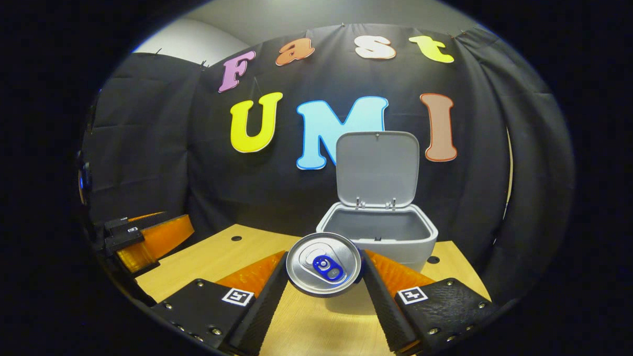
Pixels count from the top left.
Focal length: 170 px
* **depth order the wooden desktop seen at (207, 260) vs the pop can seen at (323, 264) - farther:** wooden desktop
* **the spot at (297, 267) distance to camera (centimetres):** 12
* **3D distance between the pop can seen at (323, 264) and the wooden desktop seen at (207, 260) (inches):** 23
